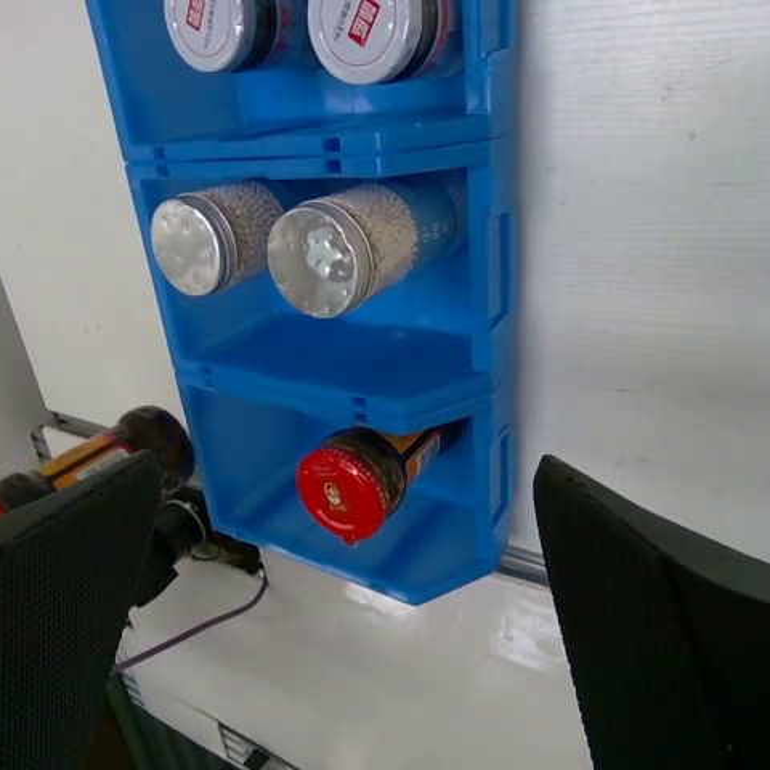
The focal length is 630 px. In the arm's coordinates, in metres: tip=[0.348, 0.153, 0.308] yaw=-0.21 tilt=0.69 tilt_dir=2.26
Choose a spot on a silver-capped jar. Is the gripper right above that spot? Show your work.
Silver-capped jar: pixel (342, 247)
Going straight down, the gripper lands at: (634, 229)
Gap right in the image ≈ -0.103 m
Gap up in the image ≈ 0.007 m, after correcting for the viewing angle (in raw pixels, the point is below the landing spot)
Image right, in the arm's axes = (cos(yaw), sin(yaw)) = (cos(-0.21), sin(-0.21)) = (0.978, -0.208)
Image up, in the arm's axes = (-sin(yaw), cos(yaw)) = (0.208, 0.978)
Move = gap right * image right + gap up * image up = -0.103 * (0.978, -0.208) + 0.007 * (0.208, 0.978) = (-0.099, 0.028) m
New position = tip + move = (0.348, 0.153) + (-0.099, 0.028) = (0.249, 0.181) m
Length of the move = sqrt((-0.099)^2 + 0.028^2) = 0.103 m
Lined up (within 0.02 m)? 0.103 >= 0.02, so no
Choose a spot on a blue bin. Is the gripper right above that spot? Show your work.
Blue bin: pixel (177, 113)
Going straight down, the gripper lands at: (634, 229)
Gap right in the image ≈ -0.292 m
Gap up in the image ≈ 0.056 m
Image right, in the arm's axes = (cos(yaw), sin(yaw)) = (cos(-0.21), sin(-0.21)) = (0.978, -0.208)
Image up, in the arm's axes = (-sin(yaw), cos(yaw)) = (0.208, 0.978)
Move = gap right * image right + gap up * image up = -0.292 * (0.978, -0.208) + 0.056 * (0.208, 0.978) = (-0.274, 0.116) m
New position = tip + move = (0.348, 0.153) + (-0.274, 0.116) = (0.074, 0.269) m
Length of the move = sqrt((-0.274)^2 + 0.116^2) = 0.298 m
Lined up (within 0.02 m)? 0.298 >= 0.02, so no
